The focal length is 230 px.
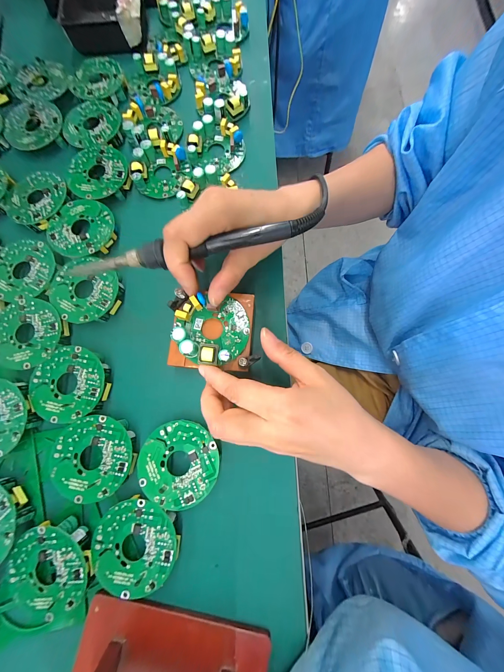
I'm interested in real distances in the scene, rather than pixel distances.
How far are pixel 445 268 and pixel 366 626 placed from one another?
296 millimetres

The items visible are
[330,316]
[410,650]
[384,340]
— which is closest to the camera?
[410,650]

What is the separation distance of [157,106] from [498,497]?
0.52 m

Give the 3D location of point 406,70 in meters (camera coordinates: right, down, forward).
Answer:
(0.750, -1.284, 1.101)

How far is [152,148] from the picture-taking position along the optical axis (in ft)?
0.83

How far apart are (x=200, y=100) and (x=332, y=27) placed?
663mm

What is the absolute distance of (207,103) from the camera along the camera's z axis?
256 millimetres

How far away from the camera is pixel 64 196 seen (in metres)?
0.24

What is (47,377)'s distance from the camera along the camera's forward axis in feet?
0.66

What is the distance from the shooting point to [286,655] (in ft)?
0.56

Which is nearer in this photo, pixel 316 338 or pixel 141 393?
pixel 141 393

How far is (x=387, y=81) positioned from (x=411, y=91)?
0.16m

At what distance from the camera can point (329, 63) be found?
0.68 metres

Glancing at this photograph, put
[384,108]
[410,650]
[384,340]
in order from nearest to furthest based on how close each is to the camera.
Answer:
[410,650]
[384,340]
[384,108]

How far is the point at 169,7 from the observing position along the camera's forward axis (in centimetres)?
28.7

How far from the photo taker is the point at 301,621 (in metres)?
0.18

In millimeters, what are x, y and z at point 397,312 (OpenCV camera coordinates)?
(164, -26, 256)

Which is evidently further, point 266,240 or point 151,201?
point 151,201

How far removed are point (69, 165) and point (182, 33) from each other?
0.736ft

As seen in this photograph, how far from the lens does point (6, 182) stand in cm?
24.2

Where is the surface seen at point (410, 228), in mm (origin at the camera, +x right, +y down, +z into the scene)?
(181, -123, 259)

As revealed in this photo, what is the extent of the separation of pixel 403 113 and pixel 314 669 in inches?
18.83

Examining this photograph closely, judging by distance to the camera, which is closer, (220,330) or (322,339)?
(220,330)
